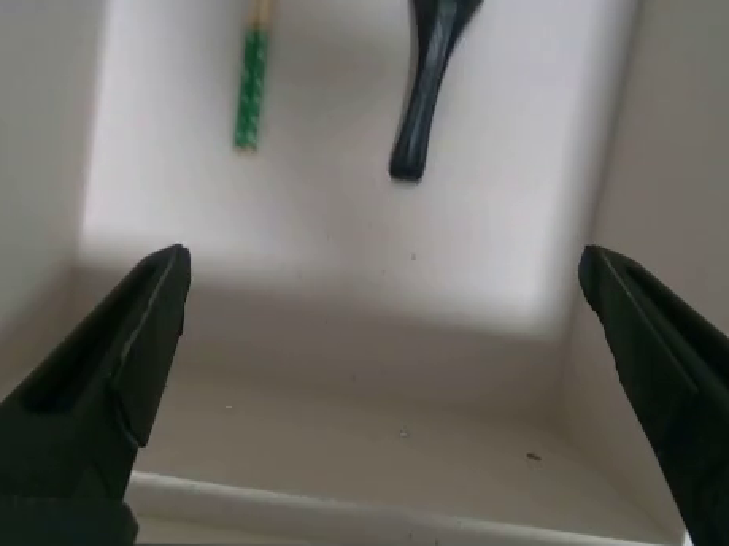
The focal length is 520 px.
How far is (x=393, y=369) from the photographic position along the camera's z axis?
33.3cm

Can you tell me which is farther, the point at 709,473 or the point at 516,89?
the point at 516,89

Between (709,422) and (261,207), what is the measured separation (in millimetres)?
267

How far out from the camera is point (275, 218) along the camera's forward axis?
314 mm

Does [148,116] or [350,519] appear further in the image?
[148,116]

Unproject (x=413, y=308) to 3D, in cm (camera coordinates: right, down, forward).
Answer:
(3.1, 2.3, 33.2)

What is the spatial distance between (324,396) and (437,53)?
212 mm

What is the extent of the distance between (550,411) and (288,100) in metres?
0.25

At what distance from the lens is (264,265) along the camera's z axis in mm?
318

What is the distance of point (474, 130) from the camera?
0.32m

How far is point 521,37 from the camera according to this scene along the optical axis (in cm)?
31.2

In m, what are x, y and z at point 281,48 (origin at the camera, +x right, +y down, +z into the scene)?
(-0.048, -0.131, 0.300)

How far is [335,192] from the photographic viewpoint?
1.026 feet

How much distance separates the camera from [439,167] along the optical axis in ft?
1.03

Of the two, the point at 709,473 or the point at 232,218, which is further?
the point at 232,218

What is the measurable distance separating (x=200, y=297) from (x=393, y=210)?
0.13m

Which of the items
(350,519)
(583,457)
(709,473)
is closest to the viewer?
(709,473)

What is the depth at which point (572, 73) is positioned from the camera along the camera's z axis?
1.053 ft

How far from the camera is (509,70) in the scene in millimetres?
315

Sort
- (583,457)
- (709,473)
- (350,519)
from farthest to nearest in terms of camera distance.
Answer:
(583,457) → (350,519) → (709,473)

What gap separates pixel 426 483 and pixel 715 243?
0.16 metres

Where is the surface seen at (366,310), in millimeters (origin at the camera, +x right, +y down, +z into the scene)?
(1, 24, 329)

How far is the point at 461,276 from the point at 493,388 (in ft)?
0.25
